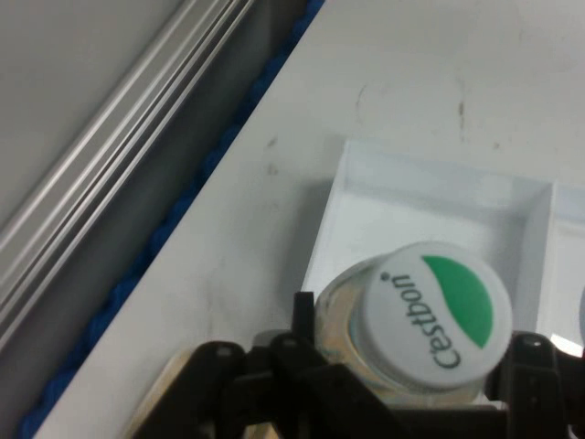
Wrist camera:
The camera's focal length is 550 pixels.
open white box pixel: 430,215
